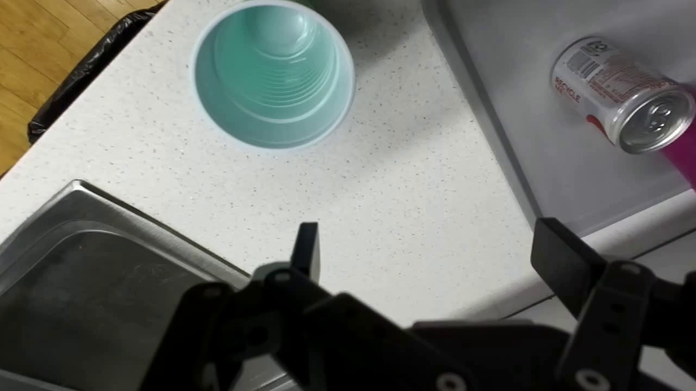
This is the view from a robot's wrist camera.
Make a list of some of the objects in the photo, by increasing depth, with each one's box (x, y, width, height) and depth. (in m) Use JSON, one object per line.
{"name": "silver soda can", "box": [551, 37, 145, 117], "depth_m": 0.281}
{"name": "teal plastic cup", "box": [190, 0, 165, 149], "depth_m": 0.310}
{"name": "gray plastic tray", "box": [422, 0, 274, 236], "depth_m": 0.353}
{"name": "black plastic bag", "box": [28, 2, 138, 142], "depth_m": 0.660}
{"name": "stainless steel sink", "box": [0, 181, 289, 210], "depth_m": 0.667}

